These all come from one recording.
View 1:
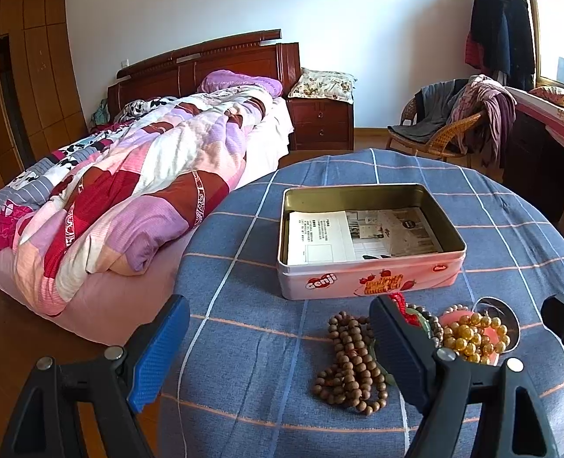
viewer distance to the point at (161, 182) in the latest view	73.4cm
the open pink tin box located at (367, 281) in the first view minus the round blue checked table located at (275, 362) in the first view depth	4.4cm
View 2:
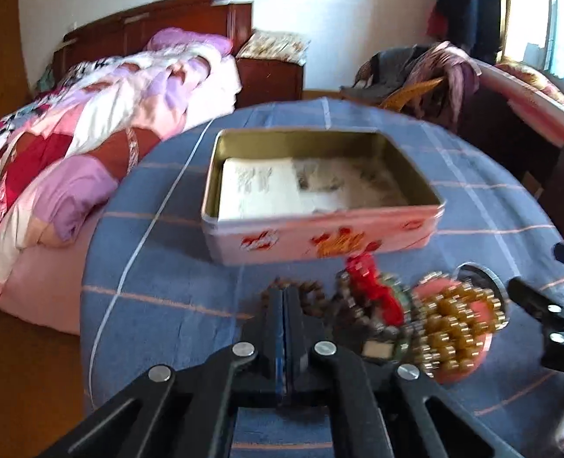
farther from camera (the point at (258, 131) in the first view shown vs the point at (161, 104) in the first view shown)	The point at (161, 104) in the first view shown
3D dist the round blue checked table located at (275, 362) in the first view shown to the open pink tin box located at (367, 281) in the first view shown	11.5cm
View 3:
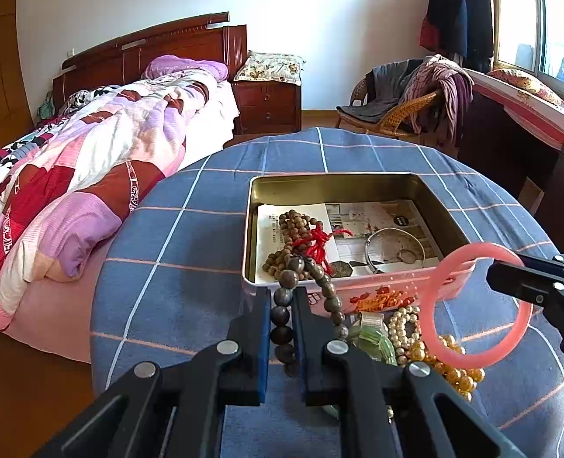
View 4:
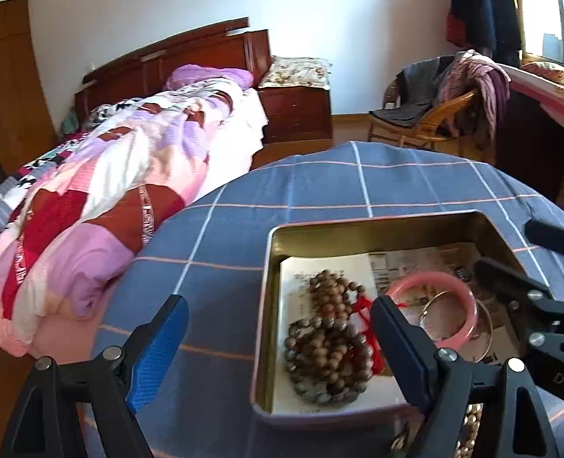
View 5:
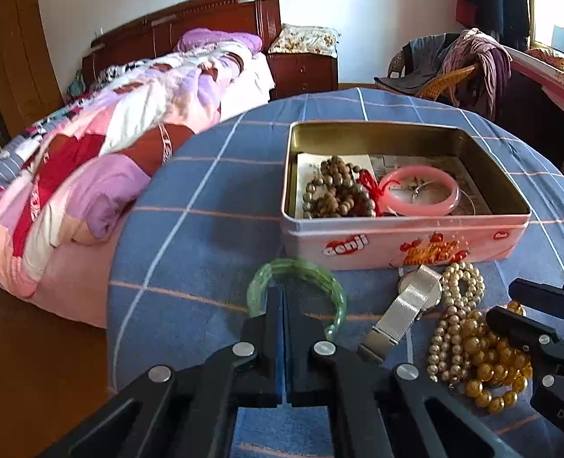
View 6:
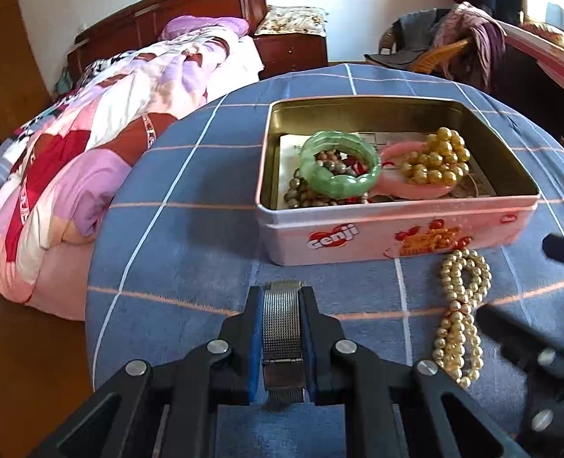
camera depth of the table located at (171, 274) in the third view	23.9cm
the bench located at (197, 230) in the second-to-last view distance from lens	22.0cm
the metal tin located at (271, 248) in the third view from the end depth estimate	20.5cm
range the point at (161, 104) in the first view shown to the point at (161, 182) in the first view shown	158.5cm
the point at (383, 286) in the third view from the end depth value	21.3cm
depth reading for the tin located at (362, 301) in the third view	19.6cm
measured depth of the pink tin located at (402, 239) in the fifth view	16.1cm
